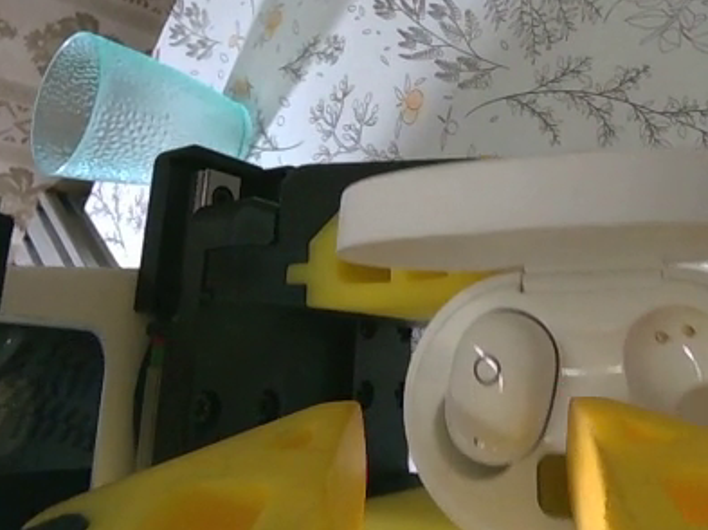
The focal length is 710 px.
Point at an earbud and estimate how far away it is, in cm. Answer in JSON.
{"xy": [507, 363], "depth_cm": 10.1}
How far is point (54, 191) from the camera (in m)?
0.596
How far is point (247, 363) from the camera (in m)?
0.136
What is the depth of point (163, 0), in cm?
59.2
